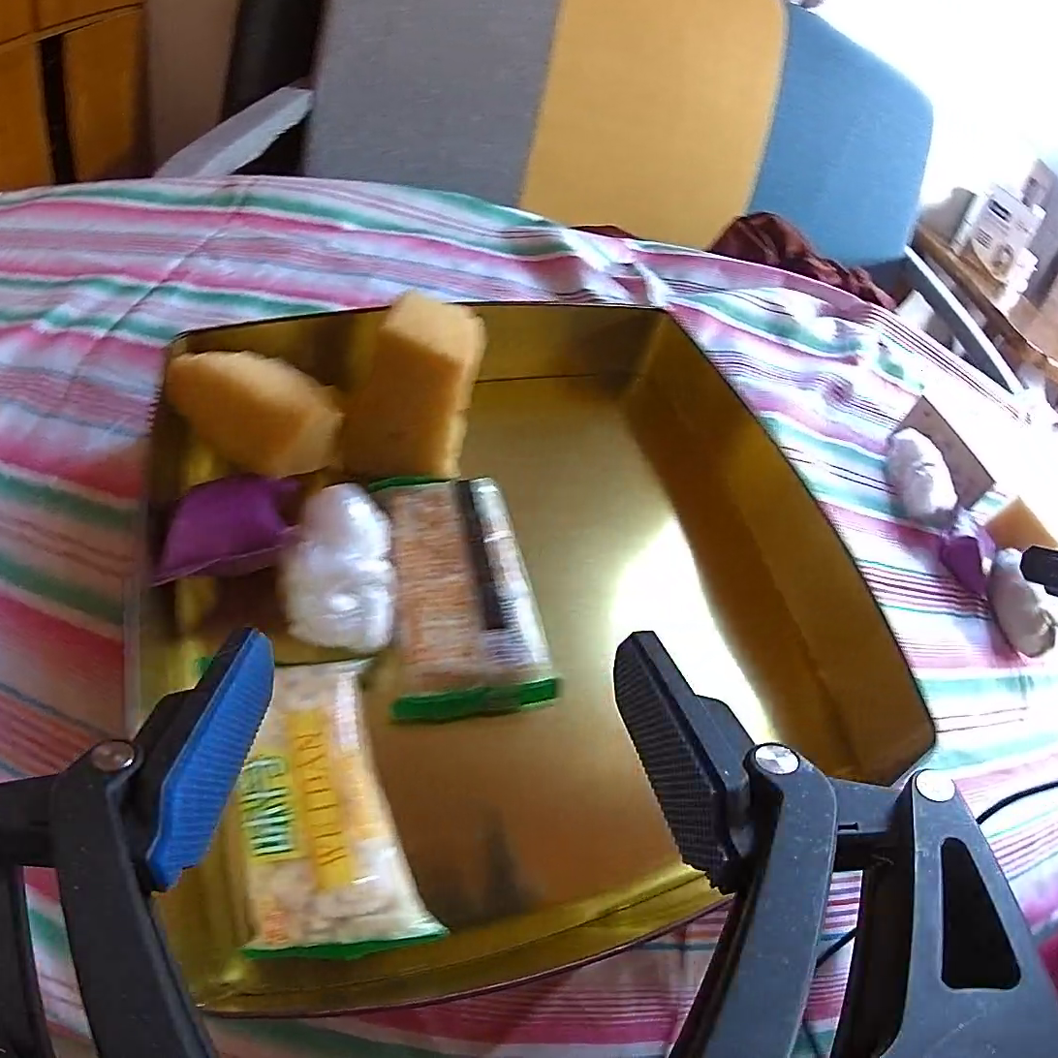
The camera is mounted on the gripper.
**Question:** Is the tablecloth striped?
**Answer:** Yes, the tablecloth is striped.

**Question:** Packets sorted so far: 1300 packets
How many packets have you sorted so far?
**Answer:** 1300 packets

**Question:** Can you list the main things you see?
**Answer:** Gold tray, packets, sponge-like blocks, purple pouch, white bundle, striped cloth, chair

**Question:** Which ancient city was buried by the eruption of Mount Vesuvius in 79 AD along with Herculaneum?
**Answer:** Pompeii

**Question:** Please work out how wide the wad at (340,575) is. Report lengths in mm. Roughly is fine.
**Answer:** 41

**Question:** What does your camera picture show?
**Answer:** Your gripper is over a gold-coloured tray holding packets, yellowish-orange blocks, a purple pouch and a white bundle, on a table with a striped cloth.

